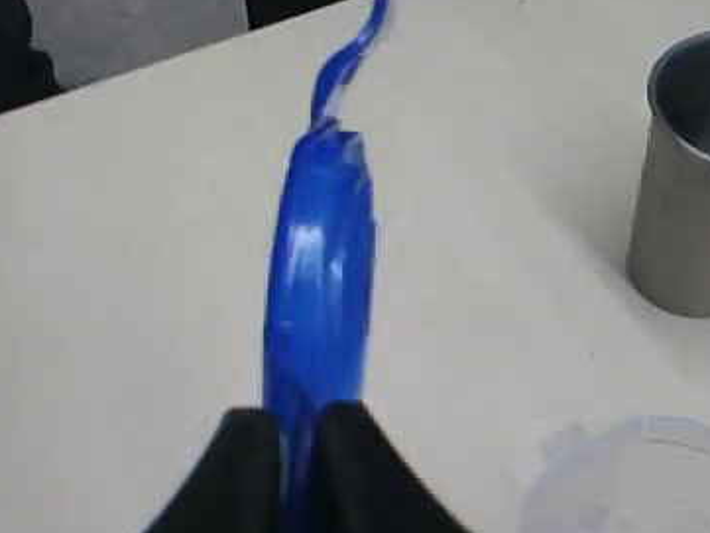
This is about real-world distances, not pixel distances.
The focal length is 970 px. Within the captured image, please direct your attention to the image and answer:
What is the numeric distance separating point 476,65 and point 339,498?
57.0 cm

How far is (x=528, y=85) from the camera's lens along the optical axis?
625mm

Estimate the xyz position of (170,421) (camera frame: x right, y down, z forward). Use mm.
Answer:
(-93, 79, 485)

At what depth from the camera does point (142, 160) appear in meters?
0.59

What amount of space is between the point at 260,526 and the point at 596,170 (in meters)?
0.52

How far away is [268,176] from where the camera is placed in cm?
58.1

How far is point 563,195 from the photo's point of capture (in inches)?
22.41

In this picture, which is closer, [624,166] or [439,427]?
[439,427]

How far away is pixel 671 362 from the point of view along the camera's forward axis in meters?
0.50

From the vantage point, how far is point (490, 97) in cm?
61.8

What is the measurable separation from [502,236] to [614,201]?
2.71 inches

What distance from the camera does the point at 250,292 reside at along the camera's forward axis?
0.53 metres

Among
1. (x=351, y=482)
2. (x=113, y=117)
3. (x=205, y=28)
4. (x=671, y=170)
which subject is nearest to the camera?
(x=351, y=482)

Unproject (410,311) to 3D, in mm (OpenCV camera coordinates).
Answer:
(29, 24, 523)

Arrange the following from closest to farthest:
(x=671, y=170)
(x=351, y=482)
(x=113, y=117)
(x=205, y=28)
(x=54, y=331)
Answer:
(x=351, y=482) < (x=671, y=170) < (x=54, y=331) < (x=113, y=117) < (x=205, y=28)

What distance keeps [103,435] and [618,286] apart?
28.0cm

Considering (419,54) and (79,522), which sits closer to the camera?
(79,522)

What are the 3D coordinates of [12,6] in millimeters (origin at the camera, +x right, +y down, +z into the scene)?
(-413, -314, 1139)

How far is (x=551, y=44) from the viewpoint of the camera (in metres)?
0.65

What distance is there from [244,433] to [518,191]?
0.48 meters

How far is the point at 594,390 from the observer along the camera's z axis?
0.49 metres

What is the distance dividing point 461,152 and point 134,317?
219 millimetres

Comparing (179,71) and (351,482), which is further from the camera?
(179,71)
